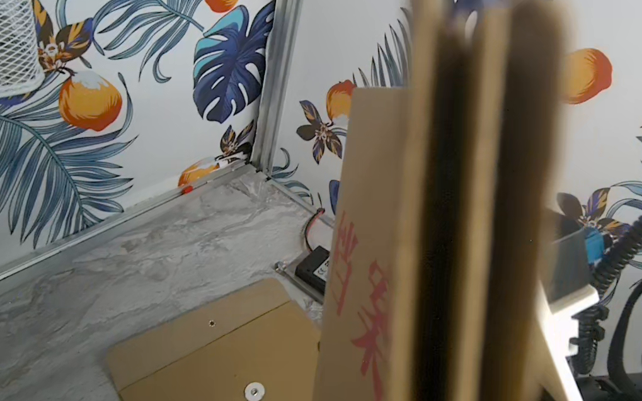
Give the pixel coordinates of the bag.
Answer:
(470, 316)

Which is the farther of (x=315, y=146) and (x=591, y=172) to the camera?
(x=315, y=146)

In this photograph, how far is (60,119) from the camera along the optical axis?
61.7 centimetres

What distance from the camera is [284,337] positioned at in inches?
24.92

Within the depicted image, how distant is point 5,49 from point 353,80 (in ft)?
1.63

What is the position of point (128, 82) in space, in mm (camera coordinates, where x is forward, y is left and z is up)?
(661, 246, 149)

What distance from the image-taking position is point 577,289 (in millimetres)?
171

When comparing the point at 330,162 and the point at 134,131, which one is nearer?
the point at 134,131

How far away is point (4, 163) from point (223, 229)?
27.9 cm

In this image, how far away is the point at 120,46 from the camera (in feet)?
2.04

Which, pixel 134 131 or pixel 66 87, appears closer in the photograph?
pixel 66 87

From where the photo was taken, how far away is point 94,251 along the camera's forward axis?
2.250 feet

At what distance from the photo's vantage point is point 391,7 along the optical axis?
67.8cm

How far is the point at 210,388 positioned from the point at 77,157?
1.117ft

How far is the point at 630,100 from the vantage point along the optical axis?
494mm

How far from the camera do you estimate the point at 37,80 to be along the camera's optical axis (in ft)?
1.37

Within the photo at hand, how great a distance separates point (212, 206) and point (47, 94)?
0.933 feet

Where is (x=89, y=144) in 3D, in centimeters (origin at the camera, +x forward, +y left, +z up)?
(66.7, 29.6, 6.9)
